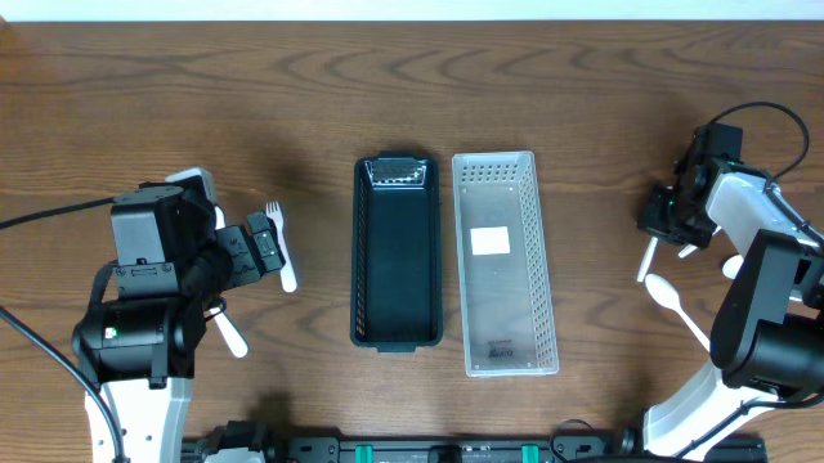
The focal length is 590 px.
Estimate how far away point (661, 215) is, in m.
0.85
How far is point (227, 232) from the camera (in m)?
0.60
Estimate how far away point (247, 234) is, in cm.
60.6
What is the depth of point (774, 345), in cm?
48.2
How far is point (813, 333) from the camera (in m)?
0.49
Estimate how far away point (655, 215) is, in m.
0.85
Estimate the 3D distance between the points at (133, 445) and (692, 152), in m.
0.72
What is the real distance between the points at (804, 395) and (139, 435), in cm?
53.4
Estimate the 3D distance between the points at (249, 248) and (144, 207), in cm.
14.8
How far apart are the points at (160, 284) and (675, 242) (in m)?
0.71
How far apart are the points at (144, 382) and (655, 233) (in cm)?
71.0
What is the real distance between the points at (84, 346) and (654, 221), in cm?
73.4
